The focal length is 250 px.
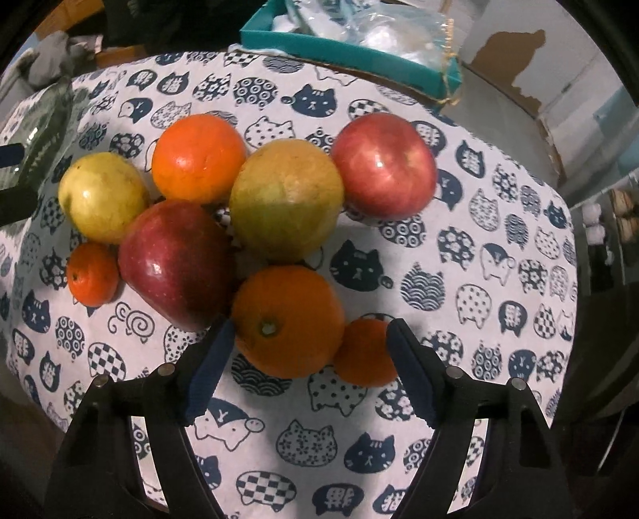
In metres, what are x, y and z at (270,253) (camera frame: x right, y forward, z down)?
(-0.020, 0.126, -0.003)

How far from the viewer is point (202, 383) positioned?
76mm

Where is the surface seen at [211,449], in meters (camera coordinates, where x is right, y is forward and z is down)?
(-0.067, 0.121, 0.131)

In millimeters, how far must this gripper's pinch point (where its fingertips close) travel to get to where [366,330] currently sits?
31

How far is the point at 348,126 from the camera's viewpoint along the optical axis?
0.136 meters

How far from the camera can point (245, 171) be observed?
12.3cm

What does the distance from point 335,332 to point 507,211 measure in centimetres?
21.2

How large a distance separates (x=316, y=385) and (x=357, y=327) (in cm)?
5.3

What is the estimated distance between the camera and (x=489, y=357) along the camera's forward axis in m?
0.158

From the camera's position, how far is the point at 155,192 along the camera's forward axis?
163 mm

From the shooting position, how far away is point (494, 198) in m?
0.184

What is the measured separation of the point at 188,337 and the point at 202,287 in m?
0.065

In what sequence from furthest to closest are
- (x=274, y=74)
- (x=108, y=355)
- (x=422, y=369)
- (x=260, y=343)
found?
(x=274, y=74), (x=108, y=355), (x=260, y=343), (x=422, y=369)

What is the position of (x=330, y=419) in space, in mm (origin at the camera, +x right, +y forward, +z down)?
(14, 142, 110)

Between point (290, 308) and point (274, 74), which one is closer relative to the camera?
point (290, 308)

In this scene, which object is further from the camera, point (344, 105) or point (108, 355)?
point (344, 105)

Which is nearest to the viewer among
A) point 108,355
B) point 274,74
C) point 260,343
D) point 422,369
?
point 422,369

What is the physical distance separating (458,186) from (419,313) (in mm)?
117

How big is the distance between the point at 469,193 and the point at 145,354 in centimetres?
29.5

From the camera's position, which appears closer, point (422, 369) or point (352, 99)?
point (422, 369)

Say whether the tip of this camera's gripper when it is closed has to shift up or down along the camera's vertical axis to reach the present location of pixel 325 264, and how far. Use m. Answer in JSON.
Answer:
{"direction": "up", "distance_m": 0.032}

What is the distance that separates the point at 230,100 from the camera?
0.598 ft

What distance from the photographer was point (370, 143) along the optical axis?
4.90 inches

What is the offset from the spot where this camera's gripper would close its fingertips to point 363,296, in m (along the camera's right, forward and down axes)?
(0.037, 0.039, -0.010)

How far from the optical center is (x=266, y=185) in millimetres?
114

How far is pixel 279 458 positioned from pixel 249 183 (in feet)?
0.574

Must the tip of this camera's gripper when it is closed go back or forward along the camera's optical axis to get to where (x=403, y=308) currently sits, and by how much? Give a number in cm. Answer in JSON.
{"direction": "forward", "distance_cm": 3.9}
